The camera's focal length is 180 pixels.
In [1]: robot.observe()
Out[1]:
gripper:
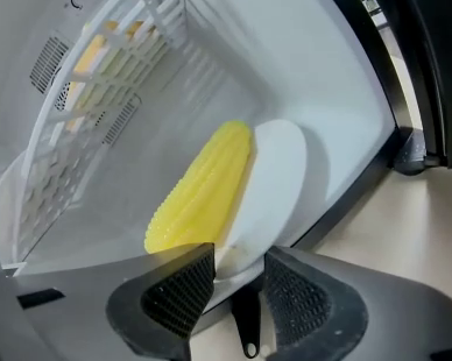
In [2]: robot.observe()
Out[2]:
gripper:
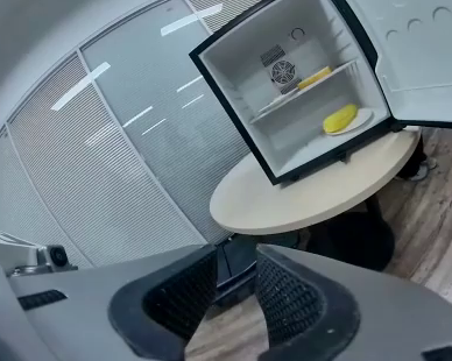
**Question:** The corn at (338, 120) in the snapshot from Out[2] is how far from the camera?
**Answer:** Relative to the camera, the corn at (338, 120) in the snapshot from Out[2] sits at a depth of 43.0 cm.

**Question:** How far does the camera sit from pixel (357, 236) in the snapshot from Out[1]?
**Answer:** The estimated depth of pixel (357, 236) in the snapshot from Out[1] from the camera is 11.5 cm.

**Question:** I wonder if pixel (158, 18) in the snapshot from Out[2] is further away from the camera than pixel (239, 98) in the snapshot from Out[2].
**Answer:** Yes

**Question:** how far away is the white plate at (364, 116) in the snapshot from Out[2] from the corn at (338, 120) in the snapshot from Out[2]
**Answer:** A string stretched from the corn at (338, 120) in the snapshot from Out[2] to the white plate at (364, 116) in the snapshot from Out[2] would measure 8.1 cm.

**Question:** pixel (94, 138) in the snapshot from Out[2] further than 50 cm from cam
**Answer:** Yes

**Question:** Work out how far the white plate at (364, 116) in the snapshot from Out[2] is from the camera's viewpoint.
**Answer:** The estimated depth of the white plate at (364, 116) in the snapshot from Out[2] from the camera is 40.2 cm.

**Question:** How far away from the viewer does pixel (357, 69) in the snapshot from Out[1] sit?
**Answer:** From where the picture was taken, pixel (357, 69) in the snapshot from Out[1] is about 6.8 cm away.

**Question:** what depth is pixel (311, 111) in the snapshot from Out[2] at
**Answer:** The distance from the camera to pixel (311, 111) in the snapshot from Out[2] is 57.5 cm.

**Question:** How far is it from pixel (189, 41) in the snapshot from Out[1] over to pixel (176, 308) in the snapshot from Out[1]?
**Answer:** Between pixel (189, 41) in the snapshot from Out[1] and pixel (176, 308) in the snapshot from Out[1], the distance is 28.7 cm.

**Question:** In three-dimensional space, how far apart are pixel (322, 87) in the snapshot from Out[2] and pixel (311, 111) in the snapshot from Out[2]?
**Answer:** The direct distance between pixel (322, 87) in the snapshot from Out[2] and pixel (311, 111) in the snapshot from Out[2] works out to 9.4 cm.

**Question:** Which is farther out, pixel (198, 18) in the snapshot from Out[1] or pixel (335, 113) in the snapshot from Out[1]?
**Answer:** Of pixel (198, 18) in the snapshot from Out[1] and pixel (335, 113) in the snapshot from Out[1], the one with the larger depth is pixel (198, 18) in the snapshot from Out[1].

